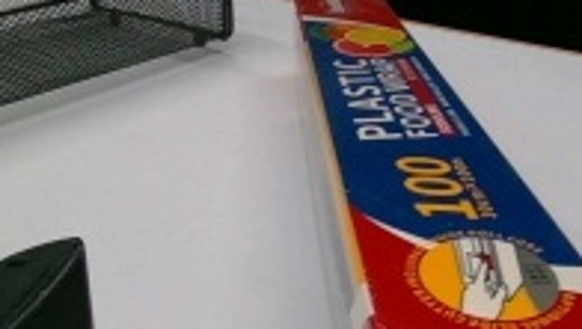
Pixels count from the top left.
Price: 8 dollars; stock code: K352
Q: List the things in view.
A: A plastic food wrap box, a black mesh tray or basket, a white surface and a dark rounded object at the lower left edge are in view.
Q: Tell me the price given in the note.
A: The price is 8 dollars.
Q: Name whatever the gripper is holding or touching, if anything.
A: nothing that can be seen
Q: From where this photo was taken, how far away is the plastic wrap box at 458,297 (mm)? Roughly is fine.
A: ~138 millimeters
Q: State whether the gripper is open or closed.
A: It can't be told from this photo, because at most one dark part of the gripper is visible.
